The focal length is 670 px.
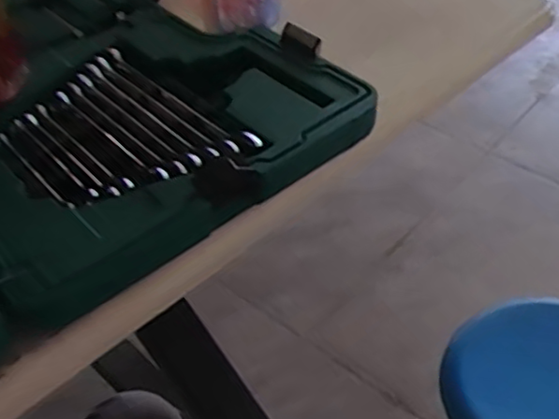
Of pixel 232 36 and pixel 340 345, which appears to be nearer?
pixel 232 36

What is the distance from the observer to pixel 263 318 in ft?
4.673

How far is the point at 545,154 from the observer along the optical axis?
176.4 cm

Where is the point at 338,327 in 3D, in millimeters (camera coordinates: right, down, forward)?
(126, 253, 1443)

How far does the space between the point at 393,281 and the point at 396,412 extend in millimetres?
343

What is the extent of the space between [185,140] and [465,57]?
1.212ft

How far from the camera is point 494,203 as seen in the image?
5.357 feet

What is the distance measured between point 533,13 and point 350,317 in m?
0.802

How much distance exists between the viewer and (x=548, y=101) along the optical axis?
195.8 cm

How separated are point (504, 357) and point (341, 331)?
58.2 centimetres

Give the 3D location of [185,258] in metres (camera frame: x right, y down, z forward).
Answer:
(-0.076, 0.040, 0.541)

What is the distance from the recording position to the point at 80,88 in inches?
26.45

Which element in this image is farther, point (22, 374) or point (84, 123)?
point (84, 123)

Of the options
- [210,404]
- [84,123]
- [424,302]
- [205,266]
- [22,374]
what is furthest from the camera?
[424,302]

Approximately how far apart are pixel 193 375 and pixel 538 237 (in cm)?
108.1

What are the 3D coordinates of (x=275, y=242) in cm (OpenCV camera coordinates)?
(-0.9, 7.7, 155.4)

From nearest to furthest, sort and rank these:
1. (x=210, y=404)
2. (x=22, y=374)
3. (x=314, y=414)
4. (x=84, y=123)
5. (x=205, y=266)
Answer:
(x=22, y=374)
(x=205, y=266)
(x=84, y=123)
(x=210, y=404)
(x=314, y=414)

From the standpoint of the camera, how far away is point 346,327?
1.444 metres

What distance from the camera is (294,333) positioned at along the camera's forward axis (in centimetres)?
142.2

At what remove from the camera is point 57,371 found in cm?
49.0

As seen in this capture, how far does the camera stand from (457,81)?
797 millimetres

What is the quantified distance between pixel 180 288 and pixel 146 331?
256 millimetres
